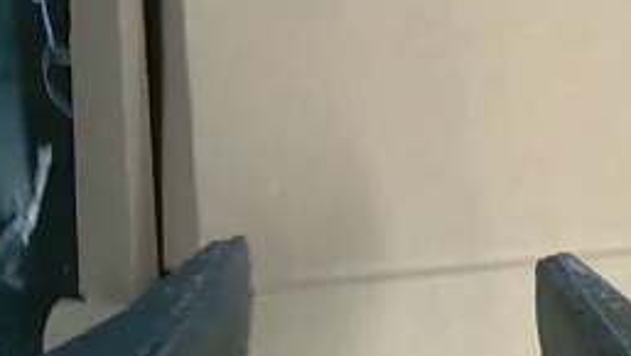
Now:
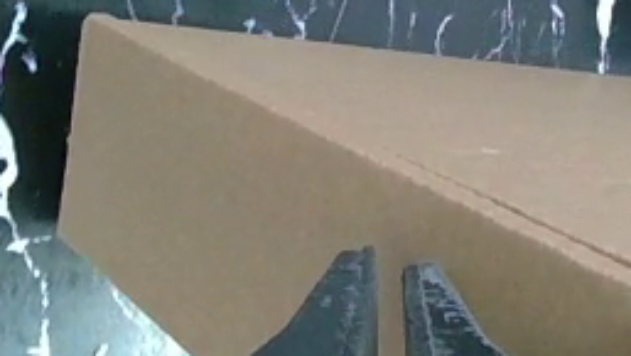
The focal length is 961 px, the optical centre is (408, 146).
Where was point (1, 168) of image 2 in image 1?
out of view
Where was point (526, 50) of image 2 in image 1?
out of view
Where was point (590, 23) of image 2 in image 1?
out of view
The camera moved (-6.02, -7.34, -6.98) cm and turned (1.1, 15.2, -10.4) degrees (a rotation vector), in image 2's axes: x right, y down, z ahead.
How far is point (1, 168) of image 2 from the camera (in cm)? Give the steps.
Same point in image 1: out of view, so can't triangulate
Estimated depth ≈ 25.3 cm
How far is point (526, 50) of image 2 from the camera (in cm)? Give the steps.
Same point in image 1: out of view, so can't triangulate
Estimated depth ≈ 40.6 cm
